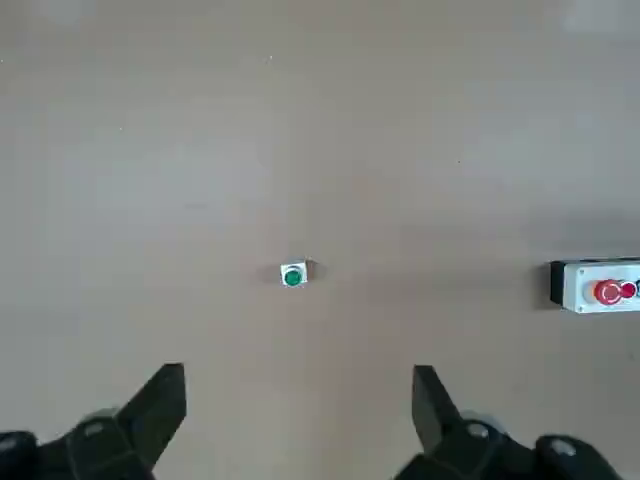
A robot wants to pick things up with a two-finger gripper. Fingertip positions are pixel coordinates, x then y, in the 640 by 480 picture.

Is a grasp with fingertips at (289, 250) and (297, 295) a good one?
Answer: Yes

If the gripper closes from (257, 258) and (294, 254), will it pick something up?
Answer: No

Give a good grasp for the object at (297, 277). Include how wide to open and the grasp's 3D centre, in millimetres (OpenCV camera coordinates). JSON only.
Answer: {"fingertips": [[292, 257], [296, 288]], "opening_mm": 48, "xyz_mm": [-41, 41, 586]}

